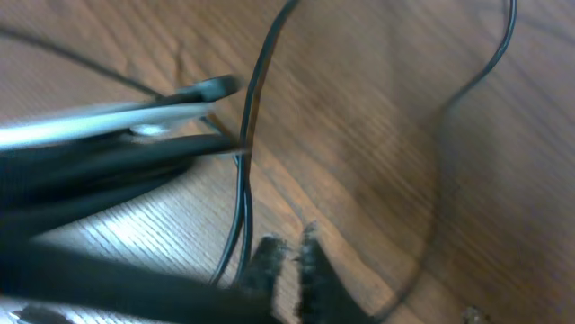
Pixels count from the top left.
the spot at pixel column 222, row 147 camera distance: 21.5 cm.
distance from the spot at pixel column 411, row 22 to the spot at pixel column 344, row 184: 14.8 cm.
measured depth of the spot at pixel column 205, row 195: 20.9 cm.
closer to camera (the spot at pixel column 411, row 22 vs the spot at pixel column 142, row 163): The spot at pixel column 142, row 163.
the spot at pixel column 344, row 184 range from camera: 21.7 cm.
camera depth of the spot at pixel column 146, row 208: 20.5 cm.
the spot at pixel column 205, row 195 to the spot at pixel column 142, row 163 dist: 5.0 cm.
